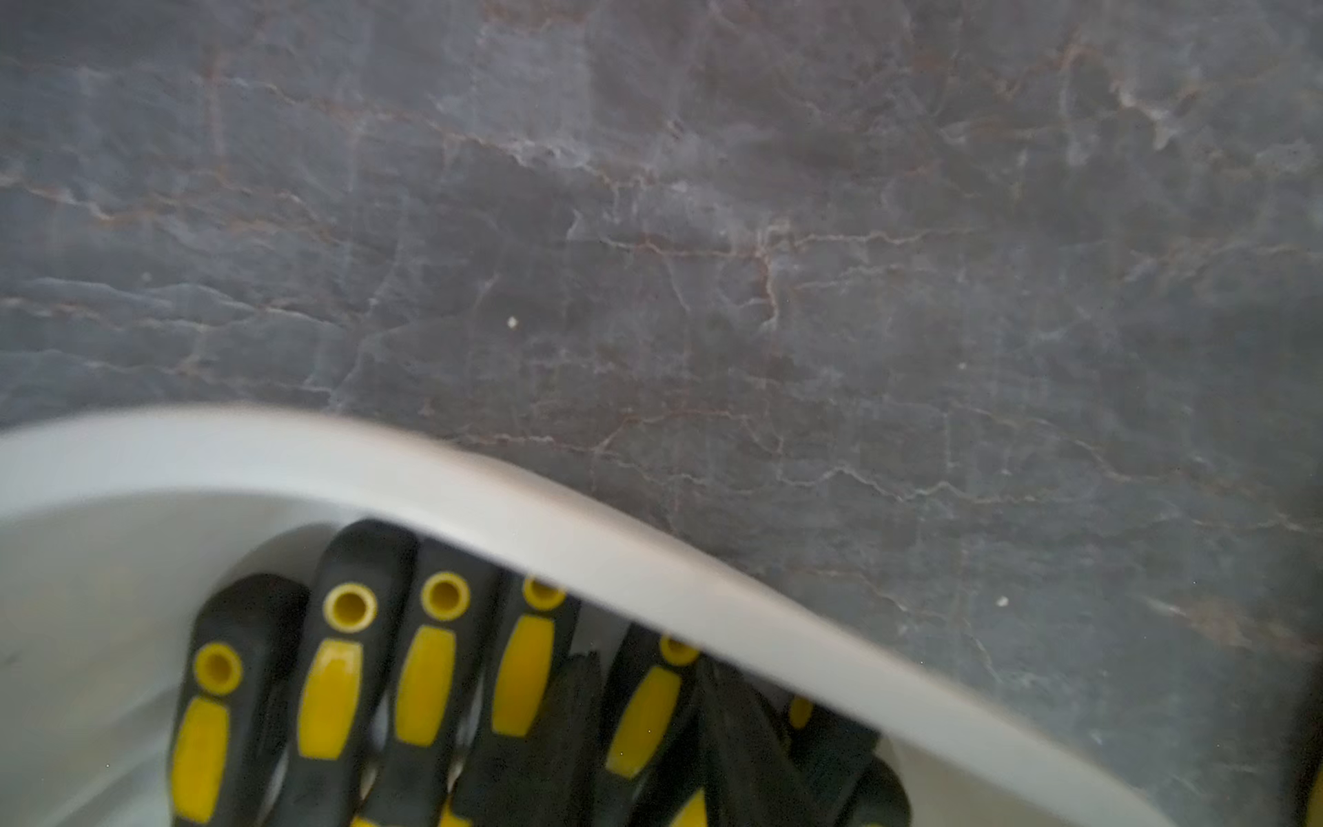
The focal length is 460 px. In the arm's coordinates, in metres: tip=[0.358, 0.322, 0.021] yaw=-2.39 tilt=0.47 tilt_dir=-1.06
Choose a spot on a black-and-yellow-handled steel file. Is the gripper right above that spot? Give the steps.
Black-and-yellow-handled steel file: pixel (227, 745)
Where the gripper would land: (651, 675)
Gap right in the picture ≈ -0.075 m
Gap up in the picture ≈ -0.003 m
Picture right, in the arm's axes = (cos(yaw), sin(yaw)) = (cos(-2.39), sin(-2.39)) = (-0.731, -0.683)
Picture up, in the arm's axes = (-sin(yaw), cos(yaw)) = (0.683, -0.731)
Move = gap right × picture right + gap up × picture up = -0.075 × (-0.731, -0.683) + (-0.003) × (0.683, -0.731) = (0.053, 0.053) m
Goal = tip + move = (0.358, 0.322) + (0.053, 0.053) = (0.411, 0.375) m
Distance to move = √(0.053² + 0.053²) = 0.075 m
Lined up (within 0.02 m)? 0.075 ≥ 0.02, so no
